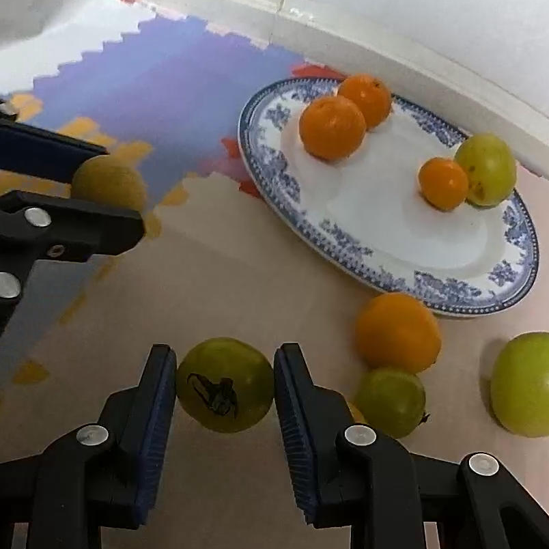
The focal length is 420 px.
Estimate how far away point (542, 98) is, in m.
0.277
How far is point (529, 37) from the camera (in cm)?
25.1
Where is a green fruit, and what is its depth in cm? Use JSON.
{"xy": [539, 377], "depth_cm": 13.1}
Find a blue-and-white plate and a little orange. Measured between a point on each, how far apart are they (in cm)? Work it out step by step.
Blue-and-white plate: pixel (360, 212), depth ~ 22.8 cm
Little orange: pixel (330, 125), depth ~ 23.5 cm
Gap across the image ~ 5.4 cm
Depth gap = 23.5 - 22.8 = 0.7 cm
Straight-line distance = sqrt(gap across the image**2 + depth gap**2) = sqrt(5.4**2 + 0.7**2) = 5.4 cm
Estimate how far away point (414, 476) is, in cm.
6.2
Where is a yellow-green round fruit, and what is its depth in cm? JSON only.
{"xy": [489, 165], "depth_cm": 23.2}
